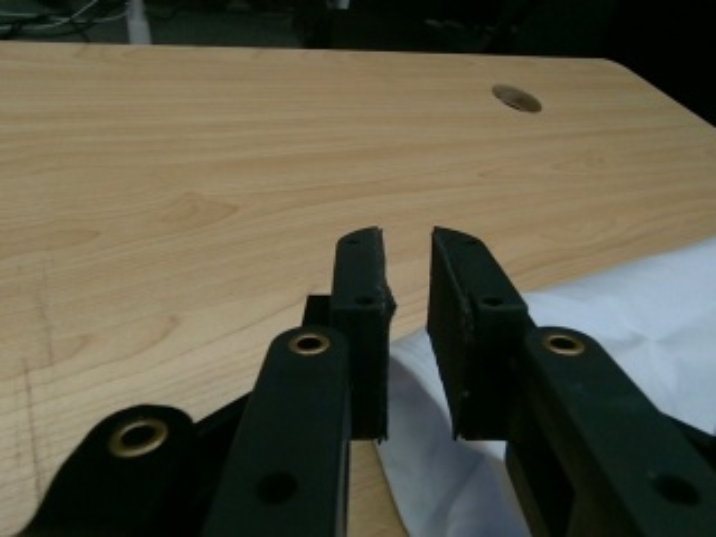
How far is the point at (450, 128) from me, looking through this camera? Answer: approx. 0.379 m
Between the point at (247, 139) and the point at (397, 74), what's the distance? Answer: approx. 0.180 m
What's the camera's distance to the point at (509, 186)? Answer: approx. 0.341 m
